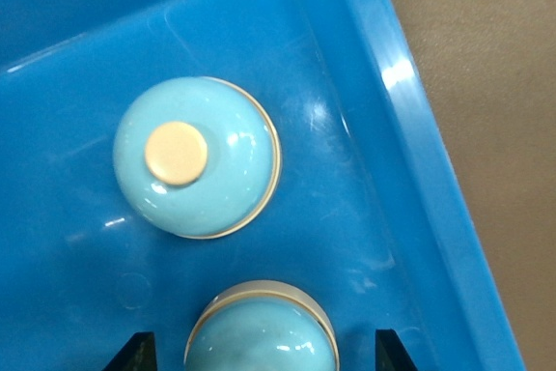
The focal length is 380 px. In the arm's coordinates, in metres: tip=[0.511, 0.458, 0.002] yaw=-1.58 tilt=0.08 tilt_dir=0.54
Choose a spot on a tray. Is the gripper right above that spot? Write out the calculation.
Tray: pixel (366, 228)
Spot straight below the gripper: (265, 337)
Gap right in the image ≈ 0.045 m
Gap up in the image ≈ 0.047 m
Image right, in the arm's axes = (cos(yaw), sin(yaw)) = (cos(-1.58), sin(-1.58)) = (-0.009, -1.000)
Image up, in the arm's axes = (-sin(yaw), cos(yaw)) = (1.000, -0.009)
Move = gap right × image right + gap up × image up = 0.045 × (-0.009, -1.000) + 0.047 × (1.000, -0.009) = (0.047, -0.045) m
Goal = tip + move = (0.511, 0.458) + (0.047, -0.045) = (0.558, 0.413) m
Distance to move = √(0.047² + (-0.045)²) = 0.065 m
Lined up (within 0.02 m)? 0.065 ≥ 0.02, so no
